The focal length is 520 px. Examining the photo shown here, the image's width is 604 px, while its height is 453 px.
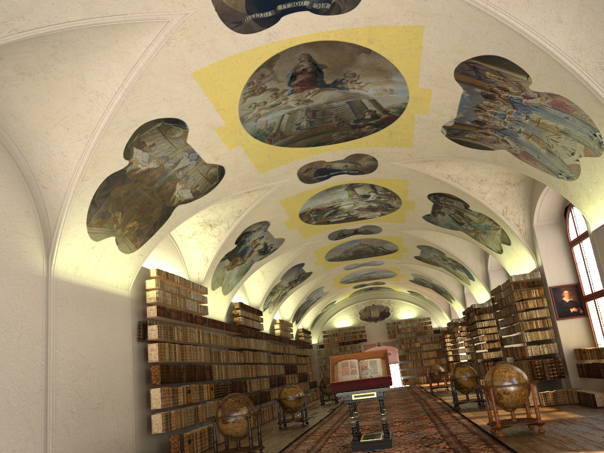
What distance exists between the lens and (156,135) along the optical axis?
1068 centimetres

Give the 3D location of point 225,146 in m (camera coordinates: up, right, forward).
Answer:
(2.15, -1.83, 12.46)

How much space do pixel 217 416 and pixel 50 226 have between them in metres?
5.28

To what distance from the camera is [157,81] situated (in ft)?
30.7

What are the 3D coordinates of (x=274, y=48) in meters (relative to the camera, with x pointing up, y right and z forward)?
(3.47, -0.50, 9.61)

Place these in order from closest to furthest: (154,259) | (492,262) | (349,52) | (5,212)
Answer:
(5,212) → (349,52) → (154,259) → (492,262)

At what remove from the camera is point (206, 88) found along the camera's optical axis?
10.2 metres

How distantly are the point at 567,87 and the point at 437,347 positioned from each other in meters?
32.7

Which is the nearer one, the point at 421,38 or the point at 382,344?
the point at 421,38

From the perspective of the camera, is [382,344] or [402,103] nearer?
[402,103]

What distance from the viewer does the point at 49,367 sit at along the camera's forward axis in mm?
9689

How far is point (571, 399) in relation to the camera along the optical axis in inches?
573

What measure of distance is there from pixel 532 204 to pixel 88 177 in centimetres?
1257

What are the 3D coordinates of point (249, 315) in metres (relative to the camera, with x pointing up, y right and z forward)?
(-3.35, -2.26, 22.36)

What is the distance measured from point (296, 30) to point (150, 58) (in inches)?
101

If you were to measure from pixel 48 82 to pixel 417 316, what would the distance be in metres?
36.0

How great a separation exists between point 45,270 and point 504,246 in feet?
47.2

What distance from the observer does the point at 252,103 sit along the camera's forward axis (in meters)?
11.2

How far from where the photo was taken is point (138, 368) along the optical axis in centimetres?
1323

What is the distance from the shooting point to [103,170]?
34.0 feet

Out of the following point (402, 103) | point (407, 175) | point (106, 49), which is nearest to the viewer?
point (106, 49)

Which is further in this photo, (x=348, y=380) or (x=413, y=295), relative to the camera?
(x=413, y=295)

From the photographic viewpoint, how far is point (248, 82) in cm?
1044
